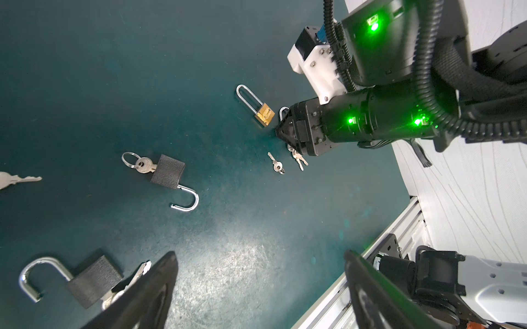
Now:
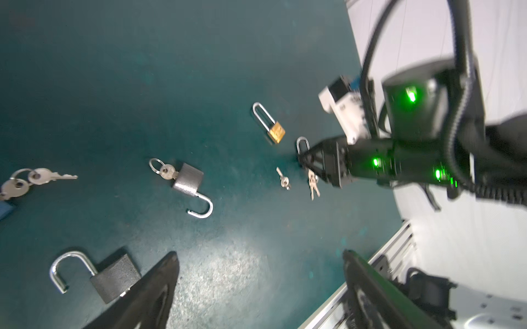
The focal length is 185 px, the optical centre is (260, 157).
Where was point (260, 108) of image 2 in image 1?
[245, 90]
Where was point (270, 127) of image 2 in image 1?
[257, 110]
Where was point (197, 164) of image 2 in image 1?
[178, 155]
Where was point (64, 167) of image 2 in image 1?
[25, 169]
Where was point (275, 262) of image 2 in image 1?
[273, 251]
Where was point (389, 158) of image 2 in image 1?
moved
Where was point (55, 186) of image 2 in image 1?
[16, 190]
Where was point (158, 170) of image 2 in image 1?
[133, 164]
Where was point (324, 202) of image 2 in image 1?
[321, 183]
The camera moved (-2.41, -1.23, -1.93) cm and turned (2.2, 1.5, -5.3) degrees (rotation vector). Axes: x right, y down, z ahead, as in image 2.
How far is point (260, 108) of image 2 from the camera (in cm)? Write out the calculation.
Match in image 1: (245, 90)
Lens distortion: small
Corrected for the turn = (245, 90) rotated by (-2.2, -1.5, 5.3) degrees = (246, 96)
Disparity in x = 246 - 260 = -14 px
Pixels from centre = 246 - 260 = -14 px
Depth = (focal length * move right - pixels from centre * move ahead) / disparity = (185 * (-2.41) - (-14) * (-1.93)) / (-14) = (-445.85 - 27.02) / (-14) = -472.87 / (-14) = 33.8 cm
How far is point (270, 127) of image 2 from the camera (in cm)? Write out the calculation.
Match in image 1: (257, 110)
Lens distortion: small
Corrected for the turn = (257, 110) rotated by (-2.2, -1.5, 5.3) degrees = (256, 117)
Disparity in x = 256 - 270 = -14 px
Pixels from centre = 256 - 260 = -4 px
Depth = (focal length * move right - pixels from centre * move ahead) / disparity = (185 * (-2.41) - (-4) * (-1.93)) / (-14) = (-445.85 - 7.72) / (-14) = -453.57 / (-14) = 32.4 cm
